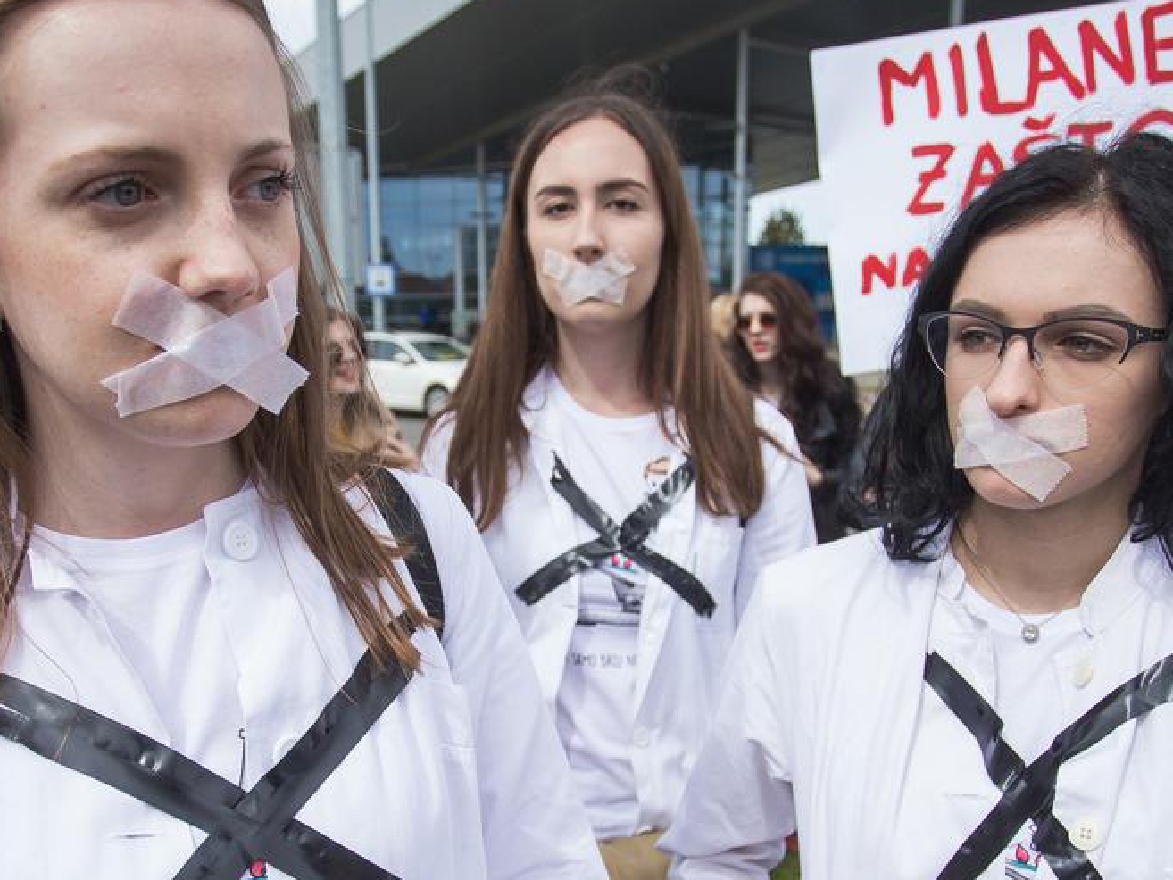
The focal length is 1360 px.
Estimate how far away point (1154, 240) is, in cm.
71.0
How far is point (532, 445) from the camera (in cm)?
117.7
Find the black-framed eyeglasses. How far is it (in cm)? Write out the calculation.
Pixel: (1043, 341)
Endpoints: (925, 341), (1170, 336)
Size in pixels = √((1170 − 925)² + (341 − 336)²) = 245 px
Actual size ≈ 13.0 cm
Depth = focal length × actual size / size in pixels = 1360 × 13.0 / 245 = 72.2 cm
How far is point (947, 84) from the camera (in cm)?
129.7
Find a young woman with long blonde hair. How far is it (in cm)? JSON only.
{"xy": [627, 568], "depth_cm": 110.5}
